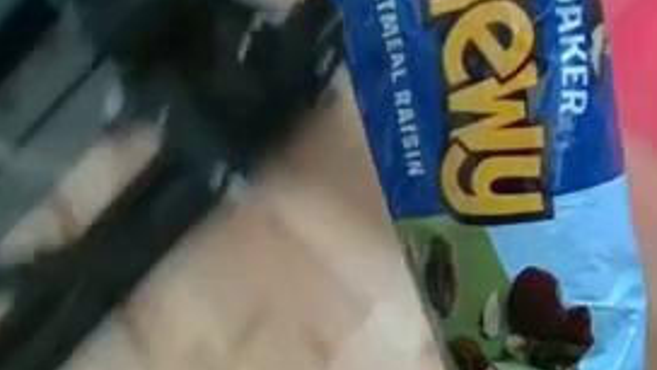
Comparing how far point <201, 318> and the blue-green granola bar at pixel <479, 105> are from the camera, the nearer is the blue-green granola bar at pixel <479, 105>.
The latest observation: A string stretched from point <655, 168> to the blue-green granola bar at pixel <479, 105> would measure 0.342 metres.
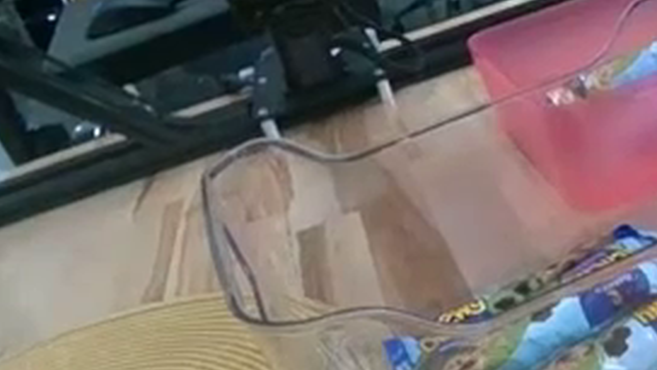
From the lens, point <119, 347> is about 0.483 metres away.
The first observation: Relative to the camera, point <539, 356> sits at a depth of 0.082 metres.
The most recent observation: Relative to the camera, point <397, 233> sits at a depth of 0.486 metres.
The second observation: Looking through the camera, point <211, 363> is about 0.428 metres away.
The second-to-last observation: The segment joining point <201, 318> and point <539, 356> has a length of 0.460 metres.
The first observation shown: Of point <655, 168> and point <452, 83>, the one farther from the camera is point <655, 168>.
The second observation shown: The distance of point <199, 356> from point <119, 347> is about 0.069 metres.
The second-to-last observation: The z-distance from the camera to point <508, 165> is 0.082 metres.
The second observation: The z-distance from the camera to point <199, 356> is 0.439 metres.
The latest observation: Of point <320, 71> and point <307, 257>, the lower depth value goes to point <307, 257>.
